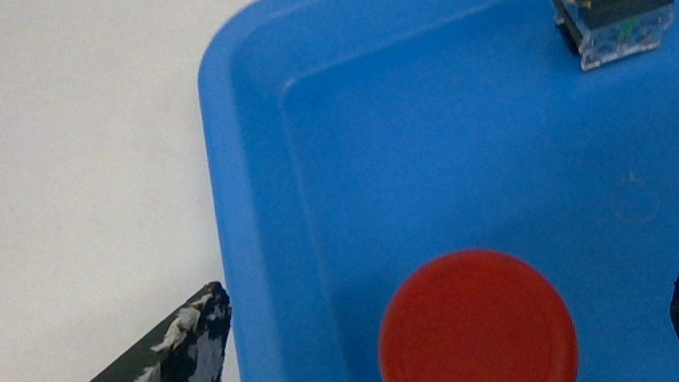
Question: left/right + up/down from the gripper axis to the red-capped push button
Roughly is fine.
Answer: right 1 cm, then down 1 cm

